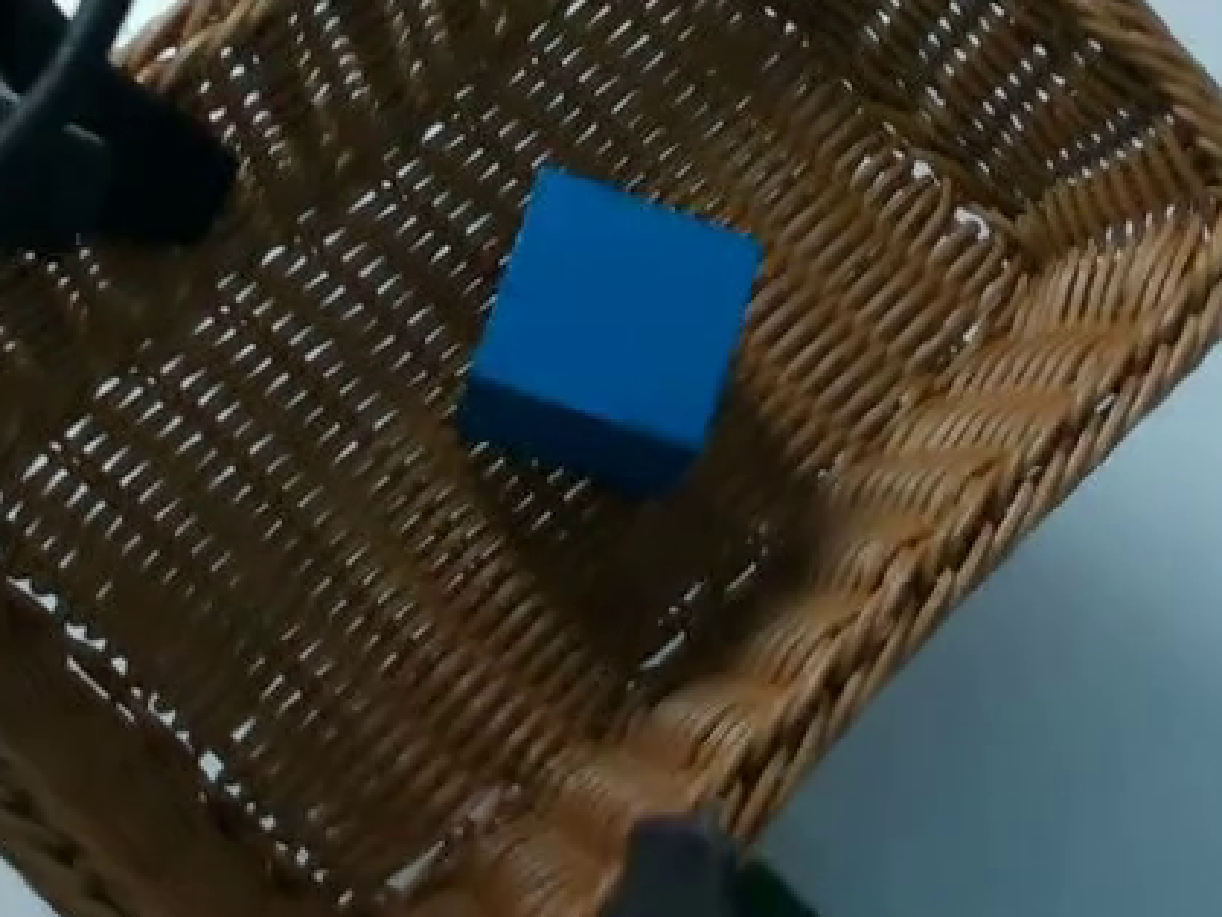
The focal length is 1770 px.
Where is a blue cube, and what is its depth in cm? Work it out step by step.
Pixel: (621, 304)
Endpoints: (499, 298), (726, 378)
Apparent span = sqrt((726 - 499)^2 + (378 - 298)^2) = 241 px
True span ≈ 4.7 cm
Distance = focal length * true span / apparent span = 1770 * 4.7 / 241 = 34.5 cm
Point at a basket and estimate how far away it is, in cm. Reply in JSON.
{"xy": [315, 694], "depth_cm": 42.5}
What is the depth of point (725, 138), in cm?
47.2
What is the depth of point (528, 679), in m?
0.43
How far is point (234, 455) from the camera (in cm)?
44.1
